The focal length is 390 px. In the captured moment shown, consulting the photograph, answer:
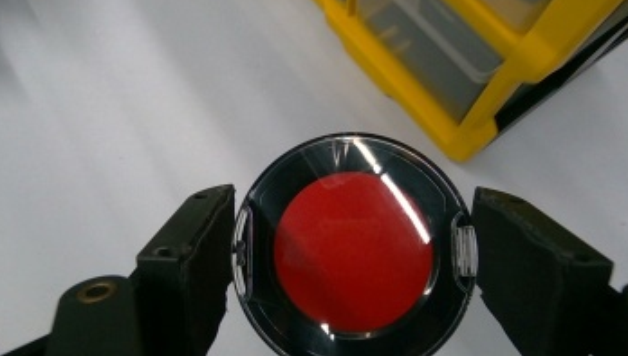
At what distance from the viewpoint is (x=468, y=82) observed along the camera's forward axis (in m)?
0.219

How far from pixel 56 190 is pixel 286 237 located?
272mm

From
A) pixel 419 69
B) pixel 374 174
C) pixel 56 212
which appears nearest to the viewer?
pixel 374 174

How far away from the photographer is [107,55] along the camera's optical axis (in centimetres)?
32.0

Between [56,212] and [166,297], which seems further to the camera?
[56,212]

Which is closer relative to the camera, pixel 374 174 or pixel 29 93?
pixel 374 174

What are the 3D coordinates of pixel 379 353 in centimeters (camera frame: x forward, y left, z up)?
(8.0, -1.4, -3.6)

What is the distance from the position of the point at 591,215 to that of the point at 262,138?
0.766 feet

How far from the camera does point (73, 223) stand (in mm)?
278

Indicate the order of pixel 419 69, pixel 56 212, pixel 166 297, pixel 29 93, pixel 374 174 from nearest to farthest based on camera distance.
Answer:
1. pixel 166 297
2. pixel 374 174
3. pixel 419 69
4. pixel 56 212
5. pixel 29 93

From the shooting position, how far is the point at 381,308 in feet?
0.269

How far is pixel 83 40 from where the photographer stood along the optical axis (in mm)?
326

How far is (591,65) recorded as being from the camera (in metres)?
0.289

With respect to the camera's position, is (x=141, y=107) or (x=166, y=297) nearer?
(x=166, y=297)

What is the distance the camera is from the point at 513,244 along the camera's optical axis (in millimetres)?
76

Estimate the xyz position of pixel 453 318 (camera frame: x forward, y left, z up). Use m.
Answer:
(0.081, -0.029, -0.029)

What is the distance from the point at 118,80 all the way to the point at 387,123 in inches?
8.45

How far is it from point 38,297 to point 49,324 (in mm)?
21

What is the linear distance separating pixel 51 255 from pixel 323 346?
0.268m

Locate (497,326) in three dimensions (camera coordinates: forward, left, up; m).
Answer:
(0.242, -0.114, -0.092)

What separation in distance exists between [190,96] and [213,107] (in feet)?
0.071

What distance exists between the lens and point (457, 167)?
27.7cm

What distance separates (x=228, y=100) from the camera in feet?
0.989
